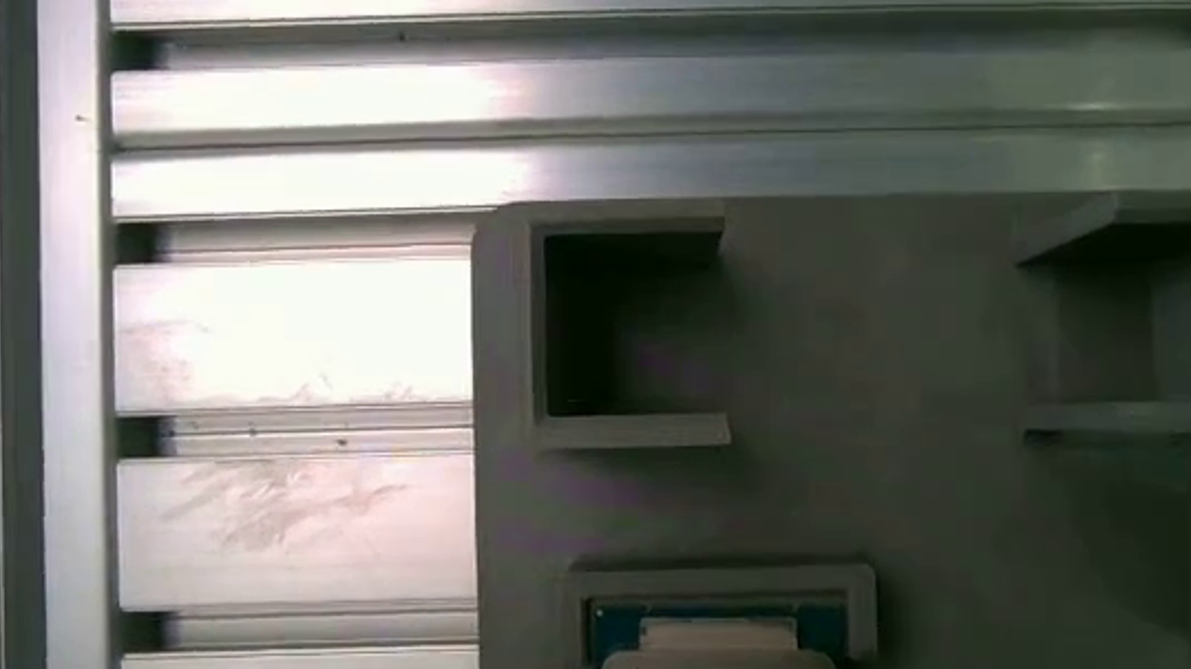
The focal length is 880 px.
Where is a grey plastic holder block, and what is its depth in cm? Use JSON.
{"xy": [1183, 308], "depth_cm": 16.2}
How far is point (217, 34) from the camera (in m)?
0.181
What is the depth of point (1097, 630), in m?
0.173
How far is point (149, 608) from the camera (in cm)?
17.7
